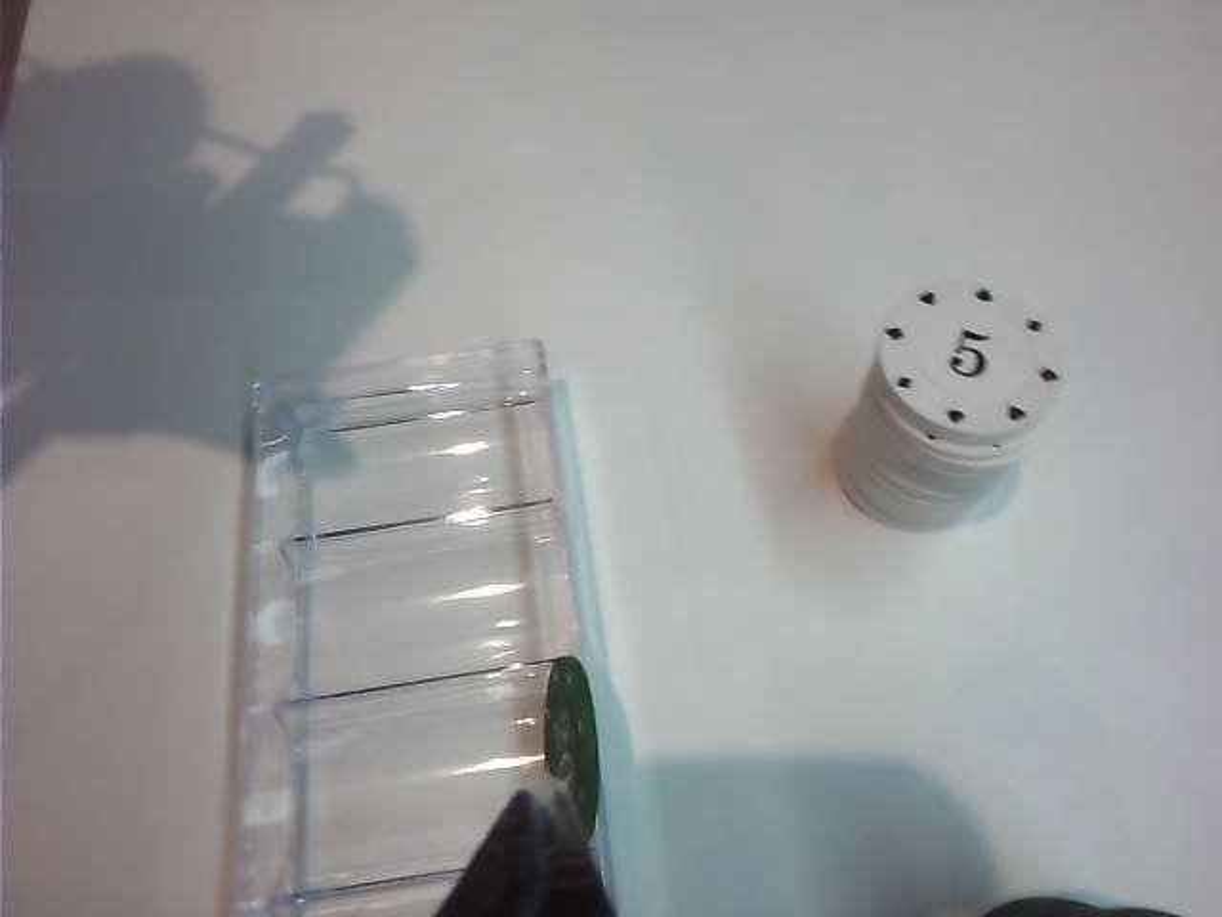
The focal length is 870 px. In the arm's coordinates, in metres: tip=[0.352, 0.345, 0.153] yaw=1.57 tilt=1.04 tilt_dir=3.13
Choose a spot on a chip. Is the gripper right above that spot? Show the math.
Chip: at (573, 747)
Going straight down, the gripper lands at: (581, 857)
Offset right in the picture ≈ -0.001 m
Offset up in the picture ≈ 0.019 m
Picture right, in the arm's axes = (cos(yaw), sin(yaw)) = (cos(1.57), sin(1.57)) = (0.001, 1.000)
Picture up, in the arm's axes = (-sin(yaw), cos(yaw)) = (-1.000, 0.001)
Move = offset right * picture right + offset up * picture up = -0.001 * (0.001, 1.000) + 0.019 * (-1.000, 0.001) = (-0.019, -0.001) m
Target = tip + move = (0.352, 0.345) + (-0.019, -0.001) = (0.333, 0.344) m
Distance to move = sqrt((-0.019)^2 + (-0.001)^2) = 0.019 m
Lined up (within 0.02 m)? 0.019 < 0.02, so yes
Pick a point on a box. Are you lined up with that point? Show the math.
Box: at (401, 518)
Going straight down, the gripper lands at: (581, 857)
Offset right in the picture ≈ -0.052 m
Offset up in the picture ≈ 0.082 m
Picture right, in the arm's axes = (cos(yaw), sin(yaw)) = (cos(1.57), sin(1.57)) = (0.001, 1.000)
Picture up, in the arm's axes = (-sin(yaw), cos(yaw)) = (-1.000, 0.001)
Move = offset right * picture right + offset up * picture up = -0.052 * (0.001, 1.000) + 0.082 * (-1.000, 0.001) = (-0.082, -0.052) m
Target = tip + move = (0.352, 0.345) + (-0.082, -0.052) = (0.270, 0.293) m
Distance to move = sqrt((-0.082)^2 + (-0.052)^2) = 0.097 m
Lined up (within 0.02 m)? 0.097 >= 0.02, so no
